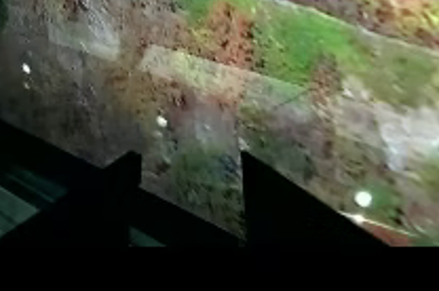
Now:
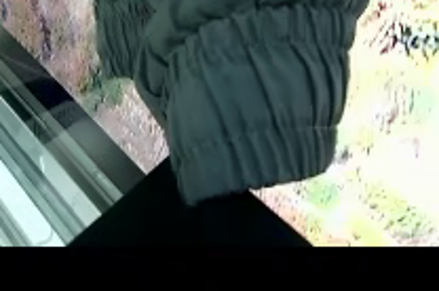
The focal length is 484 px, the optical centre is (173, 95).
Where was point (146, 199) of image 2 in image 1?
on the gripper
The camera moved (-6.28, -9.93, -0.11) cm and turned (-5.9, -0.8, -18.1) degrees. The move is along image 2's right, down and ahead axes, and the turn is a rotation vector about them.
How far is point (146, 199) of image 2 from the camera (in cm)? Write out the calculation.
Match in image 1: it moves with the camera, so can't triangulate
Estimated depth ≈ 12.4 cm
